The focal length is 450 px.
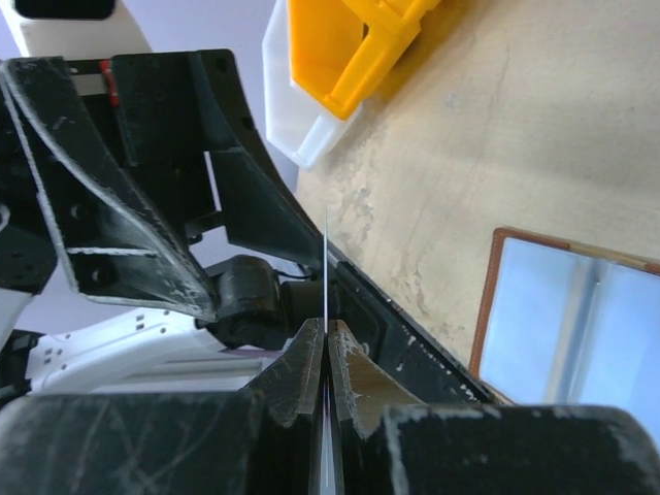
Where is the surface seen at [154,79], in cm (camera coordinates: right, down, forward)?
(-8.3, -7.9, 21.3)

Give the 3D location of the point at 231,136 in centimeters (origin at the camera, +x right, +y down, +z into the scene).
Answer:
(-4.8, -5.4, 21.8)

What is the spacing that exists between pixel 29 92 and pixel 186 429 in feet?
0.600

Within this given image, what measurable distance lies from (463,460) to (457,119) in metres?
0.338

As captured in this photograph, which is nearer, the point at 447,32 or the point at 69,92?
the point at 69,92

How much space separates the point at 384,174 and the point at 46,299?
1.741 feet

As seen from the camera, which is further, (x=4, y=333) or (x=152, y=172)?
(x=4, y=333)

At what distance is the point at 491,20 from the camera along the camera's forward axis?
306 mm

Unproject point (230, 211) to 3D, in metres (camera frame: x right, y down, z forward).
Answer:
(-0.052, -0.018, 0.233)

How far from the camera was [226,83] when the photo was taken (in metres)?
0.225

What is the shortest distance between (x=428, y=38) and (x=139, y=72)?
256mm

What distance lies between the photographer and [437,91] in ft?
1.182

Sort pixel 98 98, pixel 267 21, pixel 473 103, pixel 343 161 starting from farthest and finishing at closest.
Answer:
pixel 267 21 > pixel 343 161 > pixel 473 103 > pixel 98 98

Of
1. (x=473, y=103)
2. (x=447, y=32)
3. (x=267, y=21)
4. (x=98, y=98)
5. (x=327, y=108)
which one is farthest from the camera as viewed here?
(x=267, y=21)

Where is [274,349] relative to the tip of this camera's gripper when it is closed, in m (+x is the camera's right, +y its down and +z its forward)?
(-0.054, 0.072, 0.295)

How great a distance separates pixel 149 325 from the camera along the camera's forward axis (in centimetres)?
43.1

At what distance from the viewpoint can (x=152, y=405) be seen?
3.3cm

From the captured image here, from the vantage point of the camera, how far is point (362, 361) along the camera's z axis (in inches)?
3.93

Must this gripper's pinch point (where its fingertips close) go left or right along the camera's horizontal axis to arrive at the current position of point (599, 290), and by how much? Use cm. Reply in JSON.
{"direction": "right", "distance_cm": 13.4}

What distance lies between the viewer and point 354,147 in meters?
0.499

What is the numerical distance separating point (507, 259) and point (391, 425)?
0.267 metres

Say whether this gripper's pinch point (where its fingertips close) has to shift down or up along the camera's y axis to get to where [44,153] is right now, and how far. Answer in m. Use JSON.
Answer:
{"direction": "up", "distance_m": 0.066}

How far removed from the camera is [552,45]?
0.260 meters

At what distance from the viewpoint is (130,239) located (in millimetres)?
182

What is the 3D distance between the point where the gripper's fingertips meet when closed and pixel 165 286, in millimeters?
71

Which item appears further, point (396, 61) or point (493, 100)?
point (396, 61)

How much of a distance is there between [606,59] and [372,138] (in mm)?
254
